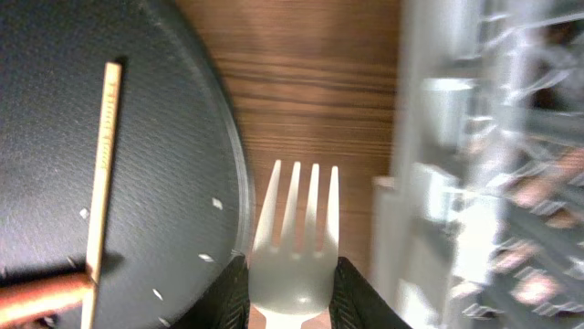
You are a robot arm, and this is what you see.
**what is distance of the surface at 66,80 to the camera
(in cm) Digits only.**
19.5

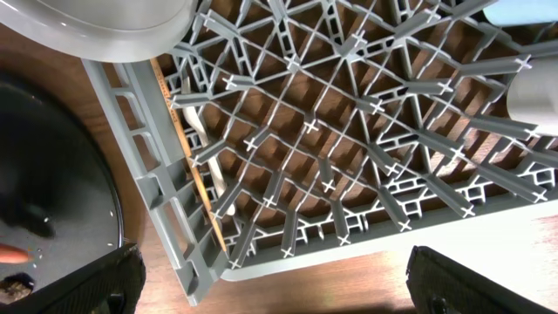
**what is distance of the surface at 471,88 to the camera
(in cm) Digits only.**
29.2

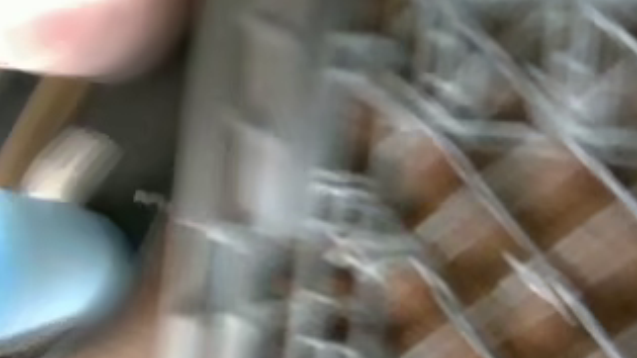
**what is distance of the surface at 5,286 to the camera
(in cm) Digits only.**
26.4

